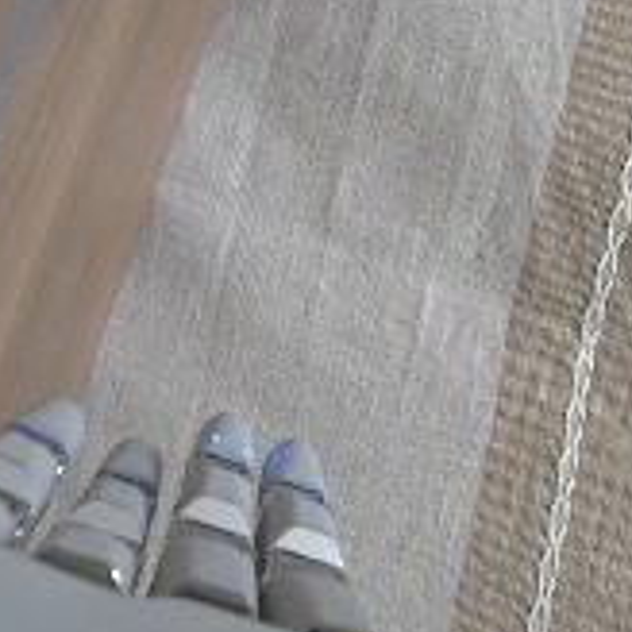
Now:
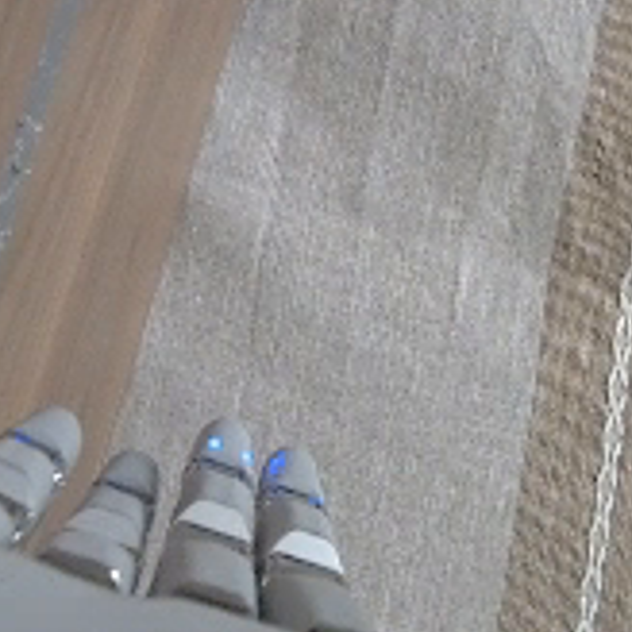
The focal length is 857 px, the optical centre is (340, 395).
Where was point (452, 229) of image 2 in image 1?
[418, 253]
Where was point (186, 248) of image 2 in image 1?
[149, 259]
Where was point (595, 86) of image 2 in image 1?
[566, 120]
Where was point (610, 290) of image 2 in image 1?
[572, 324]
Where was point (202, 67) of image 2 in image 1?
[171, 77]
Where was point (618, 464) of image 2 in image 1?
[571, 497]
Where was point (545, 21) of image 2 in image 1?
[520, 51]
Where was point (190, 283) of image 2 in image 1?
[152, 293]
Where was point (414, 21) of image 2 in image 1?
[389, 42]
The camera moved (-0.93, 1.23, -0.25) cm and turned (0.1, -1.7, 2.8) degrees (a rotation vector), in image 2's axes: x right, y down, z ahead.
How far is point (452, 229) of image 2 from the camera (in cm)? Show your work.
In image 1: (418, 253)
Lens distortion: small, but non-square pixels can throw off triangulation
Depth by eye ≈ 54.5 cm
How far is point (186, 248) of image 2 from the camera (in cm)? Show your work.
In image 1: (149, 259)
Lens distortion: small, but non-square pixels can throw off triangulation
Depth by eye ≈ 53.2 cm
